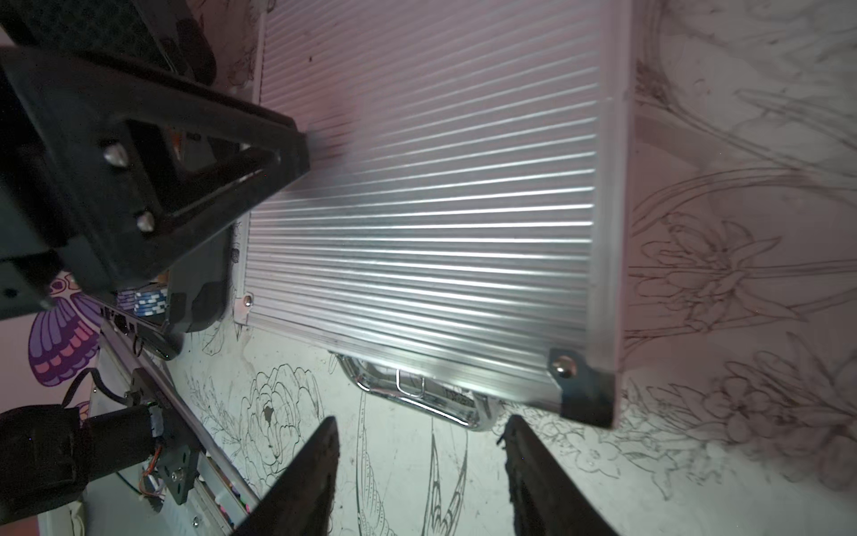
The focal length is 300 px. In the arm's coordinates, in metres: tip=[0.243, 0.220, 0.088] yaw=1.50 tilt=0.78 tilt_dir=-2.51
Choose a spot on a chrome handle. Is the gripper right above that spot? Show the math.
Chrome handle: at (474, 412)
Where the gripper would land: (503, 377)
Error right in the image ≈ -0.017 m
Error up in the image ≈ -0.020 m
Image right, in the arm's axes = (cos(yaw), sin(yaw)) = (cos(1.50), sin(1.50)) = (0.071, 0.997)
Image up, in the arm's axes = (-sin(yaw), cos(yaw)) = (-0.997, 0.071)
Move = error right · image right + error up · image up = -0.017 · (0.071, 0.997) + (-0.020) · (-0.997, 0.071) = (0.019, -0.018) m
Target = tip + move = (0.243, 0.220) + (0.019, -0.018) = (0.262, 0.202) m
Length of the move = √(0.019² + (-0.018)²) = 0.026 m
Lined up (within 0.02 m)? 0.026 ≥ 0.02, so no
